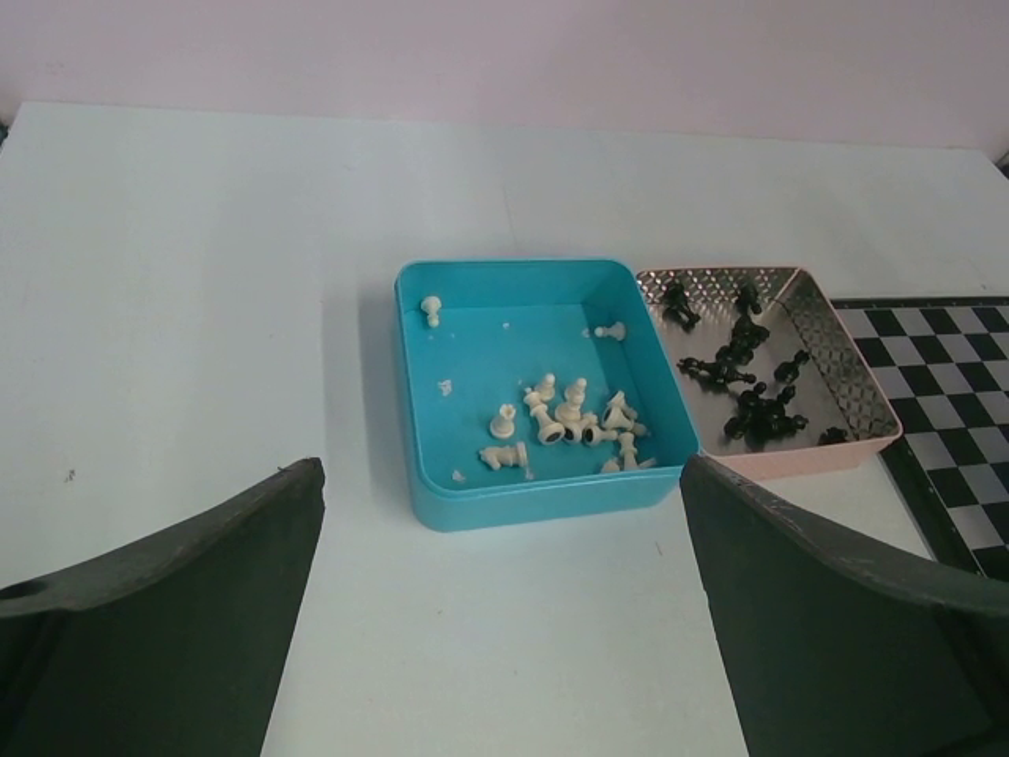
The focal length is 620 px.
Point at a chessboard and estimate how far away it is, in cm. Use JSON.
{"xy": [937, 354], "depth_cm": 54.9}
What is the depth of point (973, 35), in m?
0.653
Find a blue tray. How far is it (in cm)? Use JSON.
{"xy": [521, 319], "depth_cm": 50.5}
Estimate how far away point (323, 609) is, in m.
0.361
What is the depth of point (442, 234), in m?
0.548
